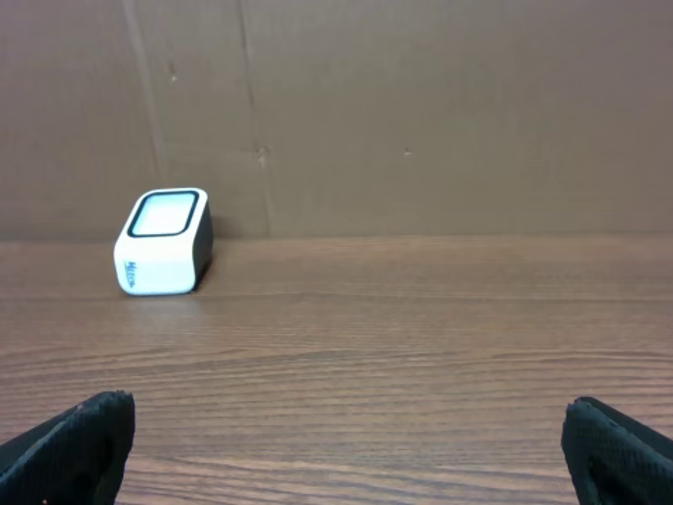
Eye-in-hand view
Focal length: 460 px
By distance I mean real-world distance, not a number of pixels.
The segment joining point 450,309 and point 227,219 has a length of 35.3 cm.
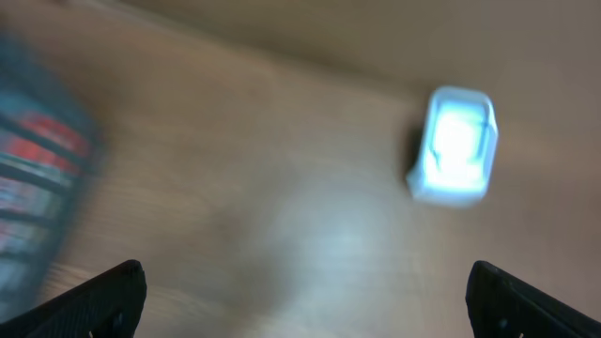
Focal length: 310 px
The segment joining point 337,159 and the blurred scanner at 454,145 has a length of 16.1 cm.
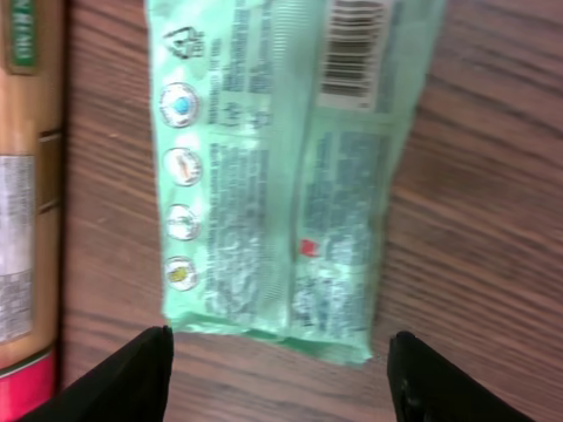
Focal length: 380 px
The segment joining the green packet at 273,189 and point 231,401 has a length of 11.0 cm.
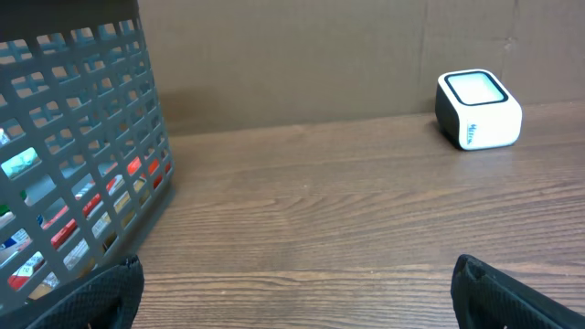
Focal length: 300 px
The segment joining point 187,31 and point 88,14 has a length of 32.7 cm.
